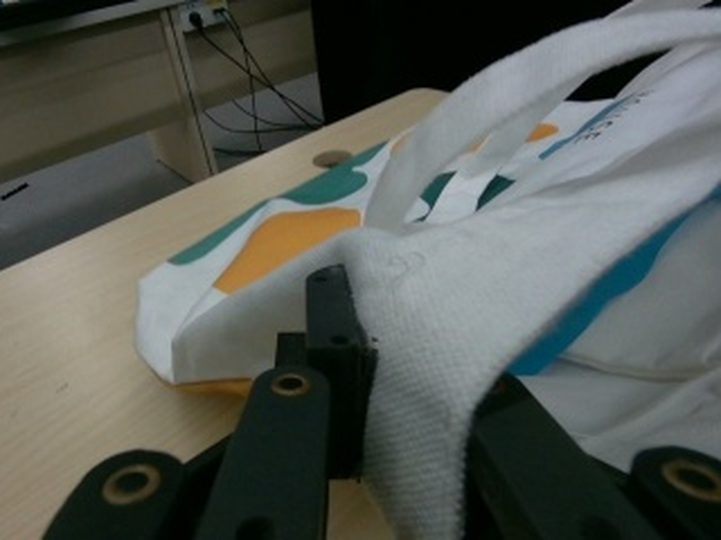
Estimate the extra distance from the camera to the point at column 50, row 221 compared with the point at column 50, row 68. Use cm. Leave out the unit.

54.4

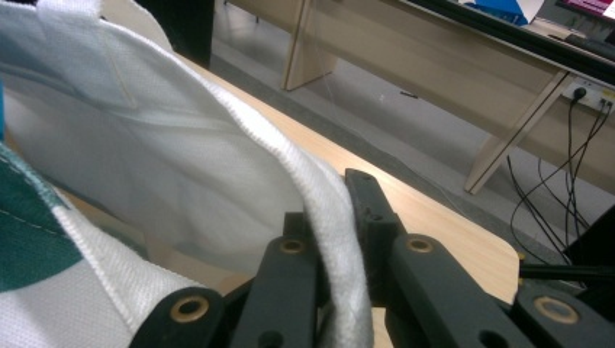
Estimate the extra distance from the camera to the point at column 485, row 179 compared with the point at column 347, row 282. Use cm. Leave out the unit.

149.6

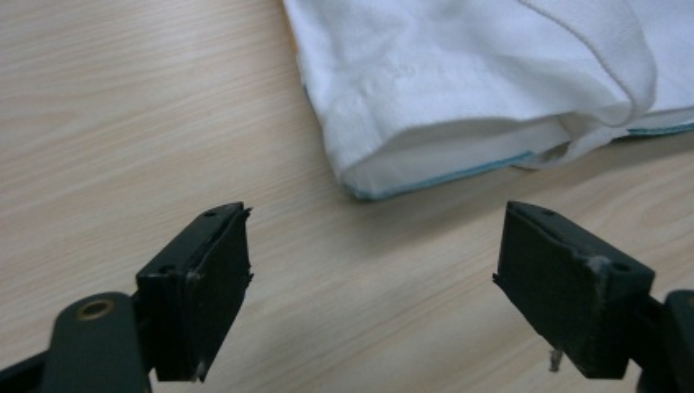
Estimate the extra distance from the camera to the point at column 164, row 27 compared with the point at column 378, row 367. Use cm. Leave out the unit.

11.2

